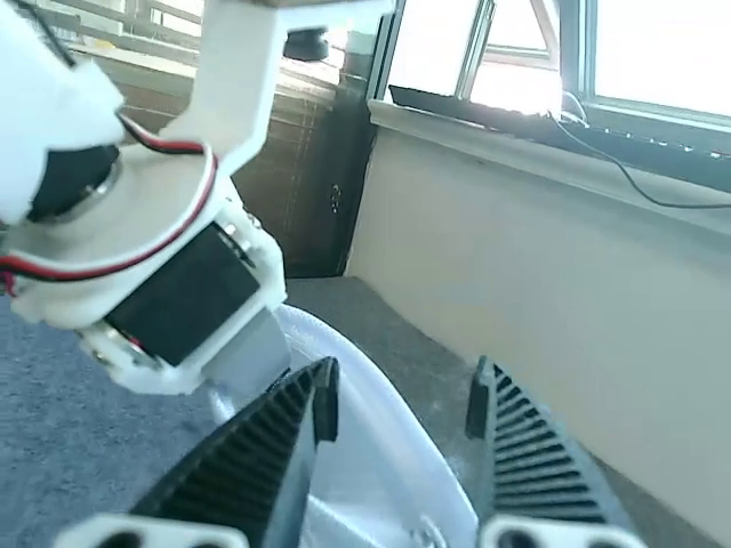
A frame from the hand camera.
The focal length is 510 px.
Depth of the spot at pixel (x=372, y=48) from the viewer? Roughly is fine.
I'd say 70 centimeters.
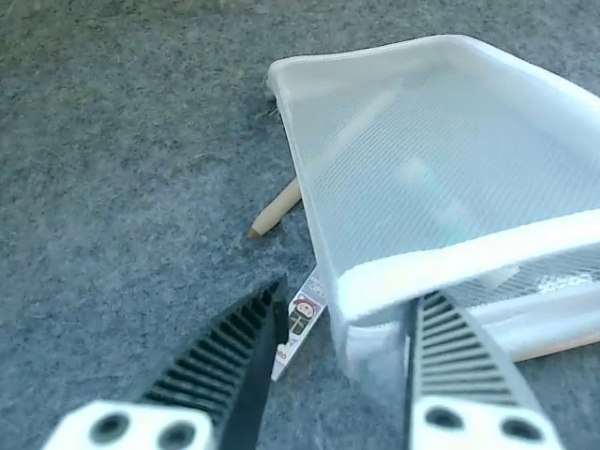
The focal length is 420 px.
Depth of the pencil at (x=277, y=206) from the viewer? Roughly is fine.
I'd say 25 centimeters.
